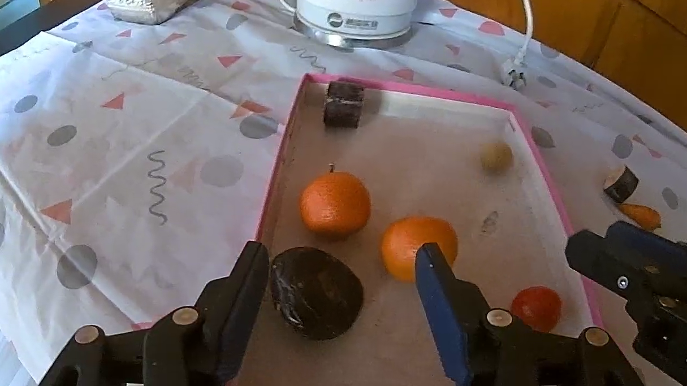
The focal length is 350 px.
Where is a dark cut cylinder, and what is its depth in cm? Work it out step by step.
Pixel: (344, 104)
Endpoints: (341, 127), (346, 81)
Apparent span = sqrt((346 - 341)^2 + (127 - 81)^2) = 46 px
True span: about 3.5 cm
Distance from the camera = focal length * true span / apparent span = 350 * 3.5 / 46 = 26.6 cm
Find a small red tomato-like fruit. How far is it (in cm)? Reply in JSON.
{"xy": [536, 307], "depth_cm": 15.2}
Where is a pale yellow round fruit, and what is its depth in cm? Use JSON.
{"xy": [496, 156], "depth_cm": 25.3}
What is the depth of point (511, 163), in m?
0.261
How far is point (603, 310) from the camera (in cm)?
17.2
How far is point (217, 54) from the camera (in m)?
0.346
